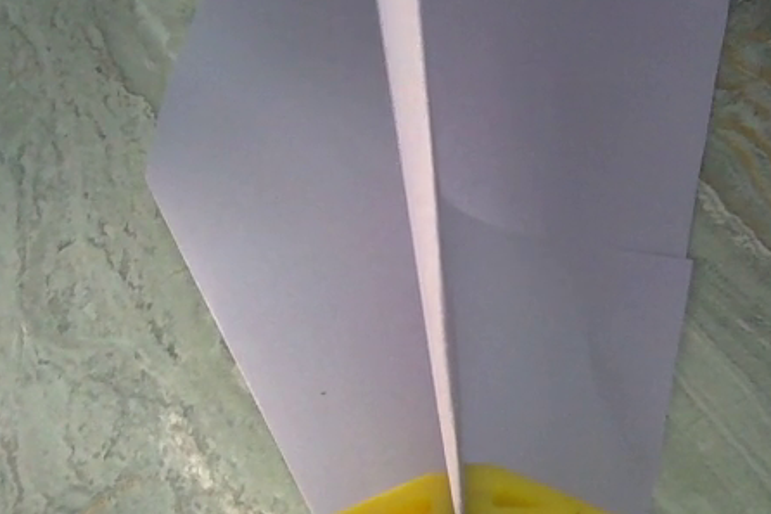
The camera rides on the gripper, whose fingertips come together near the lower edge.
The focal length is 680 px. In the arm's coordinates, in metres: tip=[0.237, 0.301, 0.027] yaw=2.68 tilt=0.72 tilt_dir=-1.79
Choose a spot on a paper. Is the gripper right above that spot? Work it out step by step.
Paper: pixel (488, 281)
Spot straight below the gripper: (476, 496)
Offset right in the picture ≈ 0.003 m
Offset up in the picture ≈ 0.034 m
Picture right, in the arm's axes = (cos(yaw), sin(yaw)) = (cos(2.68), sin(2.68)) = (-0.895, 0.445)
Picture up, in the arm's axes = (-sin(yaw), cos(yaw)) = (-0.445, -0.895)
Move = offset right × picture right + offset up × picture up = 0.003 × (-0.895, 0.445) + 0.034 × (-0.445, -0.895) = (-0.018, -0.029) m
New position = tip + move = (0.237, 0.301) + (-0.018, -0.029) = (0.219, 0.272) m
Distance to move = √((-0.018)² + (-0.029)²) = 0.034 m
Lined up (within 0.02 m)? 0.034 ≥ 0.02, so no
